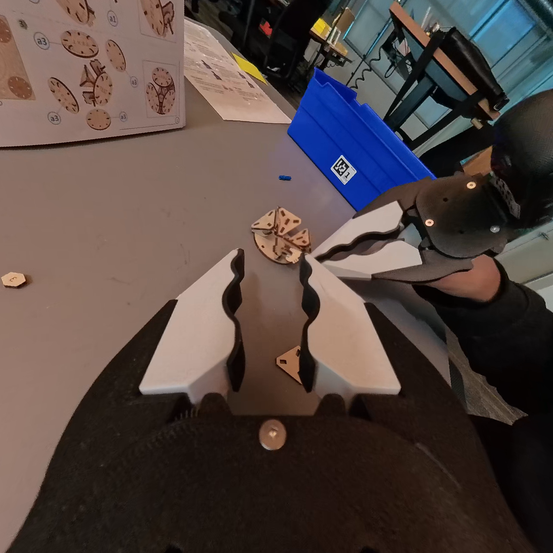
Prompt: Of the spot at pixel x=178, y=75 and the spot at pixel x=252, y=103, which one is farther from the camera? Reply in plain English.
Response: The spot at pixel x=252, y=103.

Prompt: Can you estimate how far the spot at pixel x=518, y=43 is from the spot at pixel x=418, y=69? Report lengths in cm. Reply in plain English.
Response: Around 556.4 cm.

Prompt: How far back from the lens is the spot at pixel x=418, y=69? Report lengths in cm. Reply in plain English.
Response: I'd say 115.5 cm.

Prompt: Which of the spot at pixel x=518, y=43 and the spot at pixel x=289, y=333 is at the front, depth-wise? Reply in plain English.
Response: The spot at pixel x=289, y=333 sits closer.

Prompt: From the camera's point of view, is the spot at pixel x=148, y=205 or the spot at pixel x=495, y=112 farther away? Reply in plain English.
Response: The spot at pixel x=495, y=112 lies farther out.

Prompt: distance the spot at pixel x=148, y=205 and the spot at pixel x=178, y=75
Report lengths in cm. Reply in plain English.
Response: Looks like 14.6 cm.

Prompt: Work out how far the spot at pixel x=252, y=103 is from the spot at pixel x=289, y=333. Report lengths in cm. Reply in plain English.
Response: Roughly 43.5 cm in a straight line.

